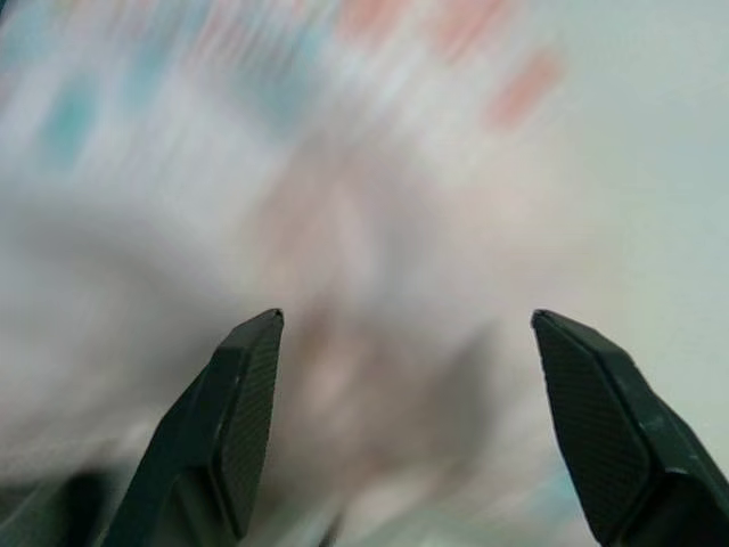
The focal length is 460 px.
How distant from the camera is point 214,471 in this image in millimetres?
67

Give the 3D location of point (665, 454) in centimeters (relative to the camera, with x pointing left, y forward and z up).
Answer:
(-4.3, 6.6, -2.7)

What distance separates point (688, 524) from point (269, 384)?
7.2 centimetres

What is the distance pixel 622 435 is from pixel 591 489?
14 mm

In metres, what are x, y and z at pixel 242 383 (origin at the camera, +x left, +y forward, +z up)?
(0.021, 0.078, -0.020)

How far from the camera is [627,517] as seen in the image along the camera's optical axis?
2.79 inches

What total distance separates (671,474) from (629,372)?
18 mm

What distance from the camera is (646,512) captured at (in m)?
0.069

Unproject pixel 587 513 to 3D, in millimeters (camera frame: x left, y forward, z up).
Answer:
(-39, 80, -43)

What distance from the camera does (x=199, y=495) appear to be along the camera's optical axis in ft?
0.220

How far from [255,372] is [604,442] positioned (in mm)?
62

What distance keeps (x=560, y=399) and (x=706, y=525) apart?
1.34 inches

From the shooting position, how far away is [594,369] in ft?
0.267

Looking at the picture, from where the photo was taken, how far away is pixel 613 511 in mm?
73

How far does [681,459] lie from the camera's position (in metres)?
0.065

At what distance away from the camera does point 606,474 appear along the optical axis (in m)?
0.076

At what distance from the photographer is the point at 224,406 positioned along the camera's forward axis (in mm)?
73
